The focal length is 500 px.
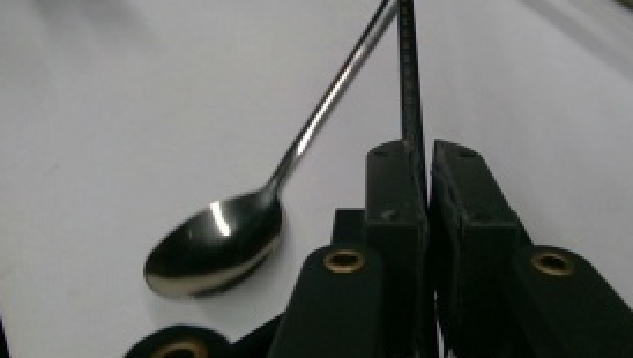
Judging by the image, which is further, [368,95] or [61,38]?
[61,38]

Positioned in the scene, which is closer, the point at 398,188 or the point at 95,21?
the point at 398,188

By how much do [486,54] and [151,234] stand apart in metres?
0.149

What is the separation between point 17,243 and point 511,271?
0.192 metres

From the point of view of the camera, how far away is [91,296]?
7.17 inches

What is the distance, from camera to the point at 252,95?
215mm

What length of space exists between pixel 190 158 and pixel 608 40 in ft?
0.579

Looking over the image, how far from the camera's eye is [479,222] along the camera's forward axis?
0.229 ft

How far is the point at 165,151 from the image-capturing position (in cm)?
20.9

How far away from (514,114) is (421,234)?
0.130 metres

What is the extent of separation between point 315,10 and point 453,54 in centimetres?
7.1

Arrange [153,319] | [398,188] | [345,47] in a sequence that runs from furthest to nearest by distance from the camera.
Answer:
[345,47]
[153,319]
[398,188]

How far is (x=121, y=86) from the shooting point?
0.234 meters

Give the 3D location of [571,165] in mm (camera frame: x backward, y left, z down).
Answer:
(-168, -90, -5)

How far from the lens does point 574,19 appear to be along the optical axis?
20.1cm

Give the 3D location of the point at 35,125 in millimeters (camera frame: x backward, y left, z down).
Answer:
(-231, 121, -24)

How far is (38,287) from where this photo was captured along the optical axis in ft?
0.619

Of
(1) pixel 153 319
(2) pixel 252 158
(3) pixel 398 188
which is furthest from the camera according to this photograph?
(2) pixel 252 158

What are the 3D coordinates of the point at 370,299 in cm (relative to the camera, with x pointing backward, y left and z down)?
(-6.2, -0.7, 1.4)

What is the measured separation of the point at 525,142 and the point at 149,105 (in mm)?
157

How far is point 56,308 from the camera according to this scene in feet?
0.600

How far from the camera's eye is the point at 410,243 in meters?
0.072
